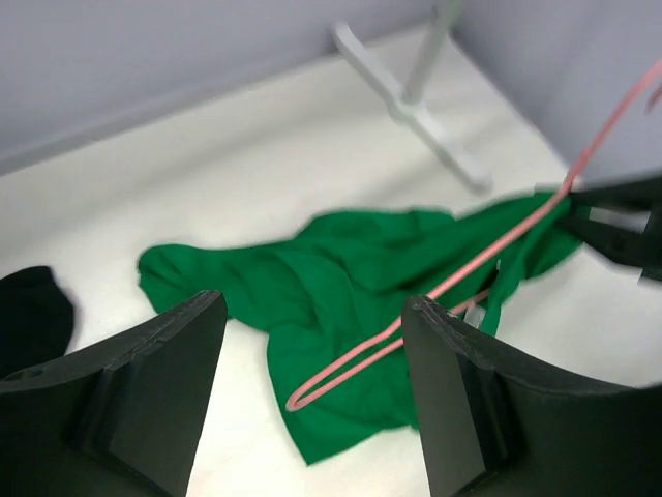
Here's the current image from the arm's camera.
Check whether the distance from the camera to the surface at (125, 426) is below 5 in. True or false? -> True
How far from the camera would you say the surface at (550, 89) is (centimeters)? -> Roughly 69.6 cm from the viewpoint.
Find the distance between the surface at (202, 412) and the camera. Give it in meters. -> It's roughly 0.126 m from the lens.
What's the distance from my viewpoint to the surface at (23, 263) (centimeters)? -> 48.5 cm or so.
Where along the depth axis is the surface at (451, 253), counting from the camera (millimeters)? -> The depth is 365 mm.
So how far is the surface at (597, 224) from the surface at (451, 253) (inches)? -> About 4.8 in, straight-line.
